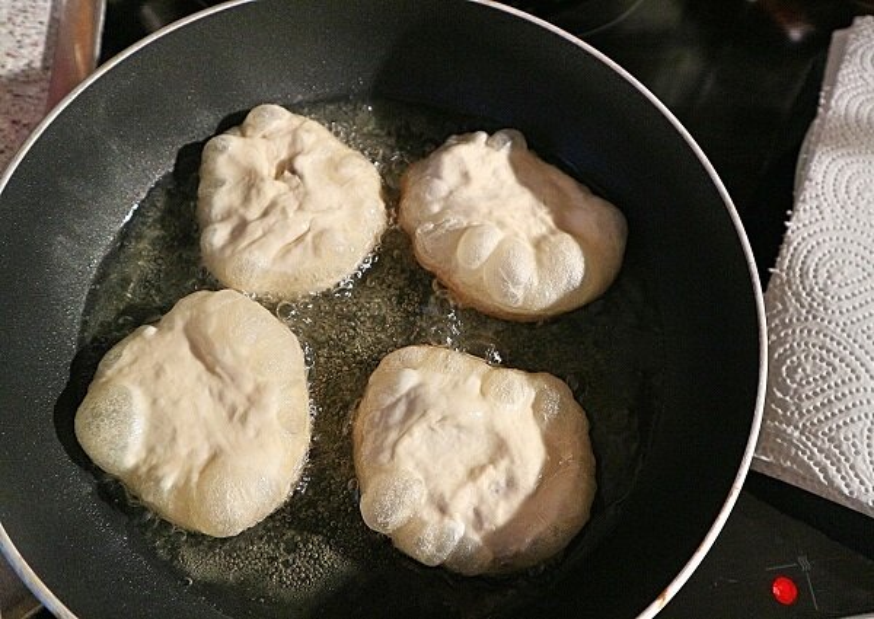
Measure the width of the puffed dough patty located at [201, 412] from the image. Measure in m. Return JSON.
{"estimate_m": 0.089}
